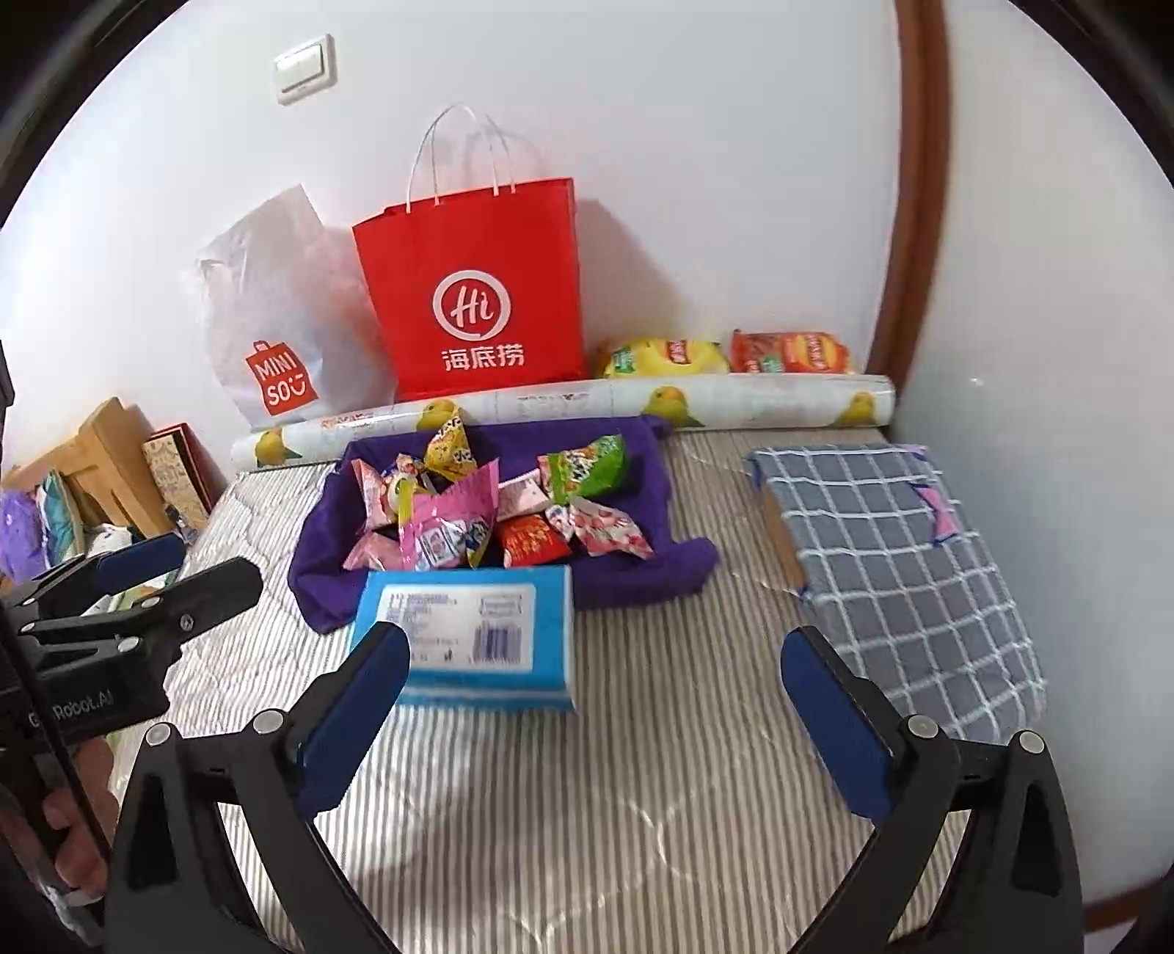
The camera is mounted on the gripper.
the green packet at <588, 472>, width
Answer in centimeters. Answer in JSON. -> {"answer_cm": 4.7}
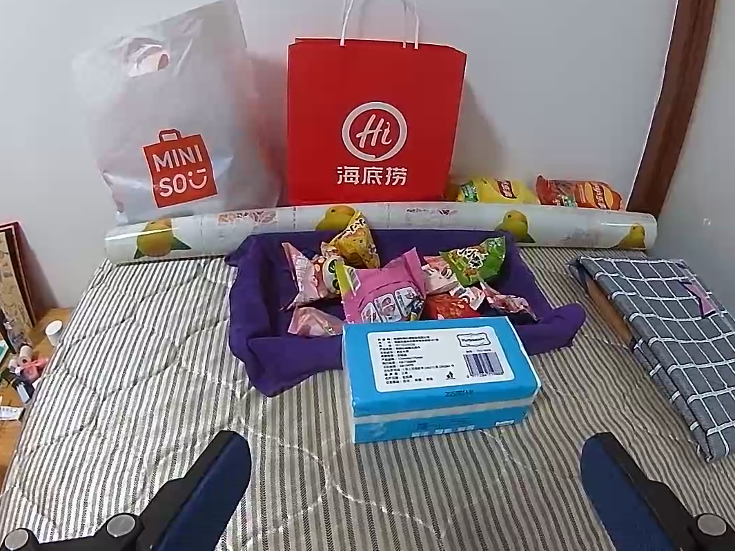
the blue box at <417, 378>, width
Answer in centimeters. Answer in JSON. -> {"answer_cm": 9.8}
